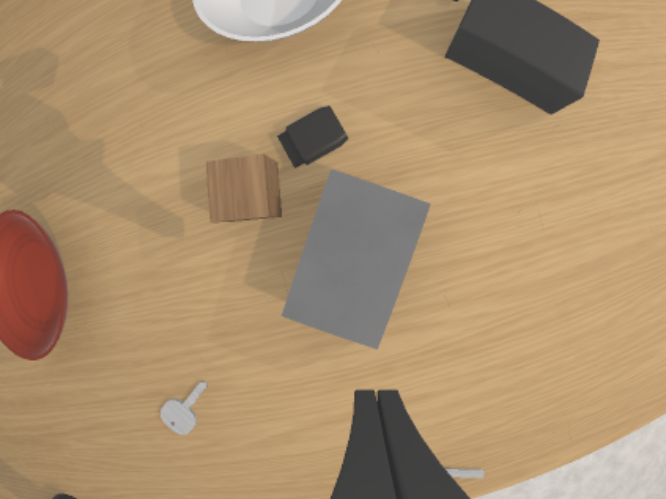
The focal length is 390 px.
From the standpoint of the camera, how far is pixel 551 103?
0.20m

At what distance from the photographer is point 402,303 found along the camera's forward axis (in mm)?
238

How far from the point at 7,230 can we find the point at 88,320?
10.8cm

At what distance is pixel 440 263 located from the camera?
9.21 inches

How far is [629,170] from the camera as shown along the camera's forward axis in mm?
217

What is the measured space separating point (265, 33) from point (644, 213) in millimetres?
296

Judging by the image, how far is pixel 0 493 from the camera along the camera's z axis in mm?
302

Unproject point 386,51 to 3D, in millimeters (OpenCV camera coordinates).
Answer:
(34, -128, 226)

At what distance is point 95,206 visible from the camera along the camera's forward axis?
0.25 m

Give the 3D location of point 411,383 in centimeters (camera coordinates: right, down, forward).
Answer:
(5.1, 8.9, 24.2)

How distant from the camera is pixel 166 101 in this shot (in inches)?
9.47

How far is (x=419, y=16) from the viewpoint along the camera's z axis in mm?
221

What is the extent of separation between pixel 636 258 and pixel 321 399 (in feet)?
0.82

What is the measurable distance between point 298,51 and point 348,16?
0.138 feet
